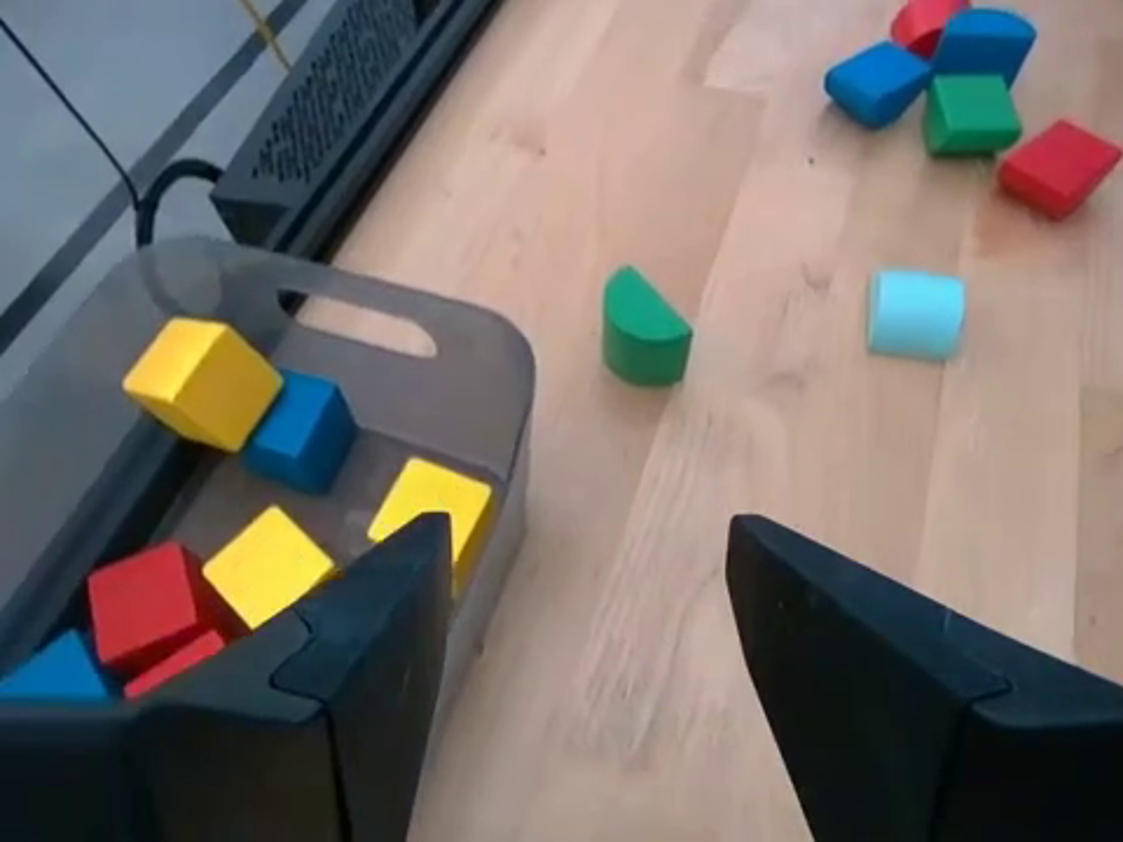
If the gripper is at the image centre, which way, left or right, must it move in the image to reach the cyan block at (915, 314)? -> right
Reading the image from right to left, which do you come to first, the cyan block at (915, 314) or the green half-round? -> the cyan block
